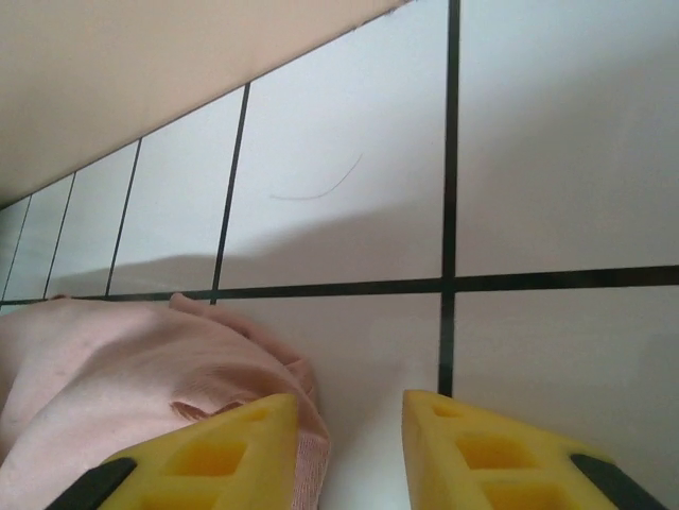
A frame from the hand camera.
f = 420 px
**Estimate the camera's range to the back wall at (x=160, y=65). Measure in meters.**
0.185 m

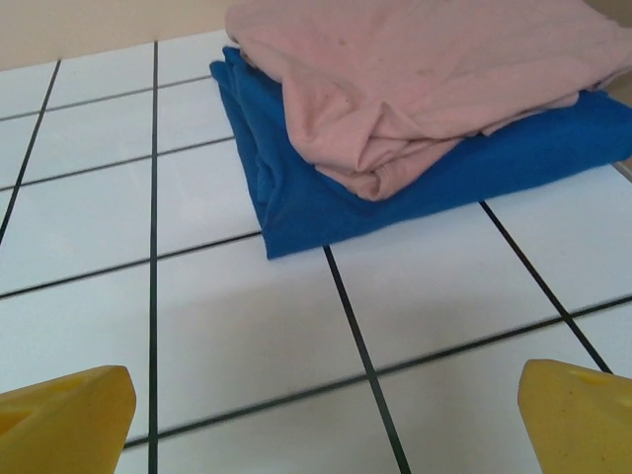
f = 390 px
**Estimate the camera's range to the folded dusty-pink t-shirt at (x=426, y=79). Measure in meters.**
0.256 m

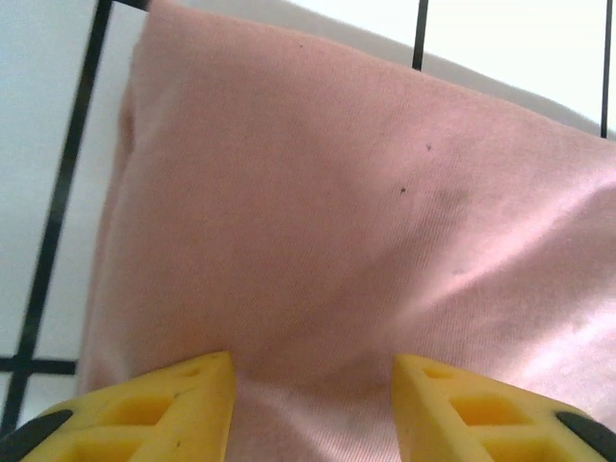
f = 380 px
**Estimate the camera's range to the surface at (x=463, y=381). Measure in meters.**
0.075 m

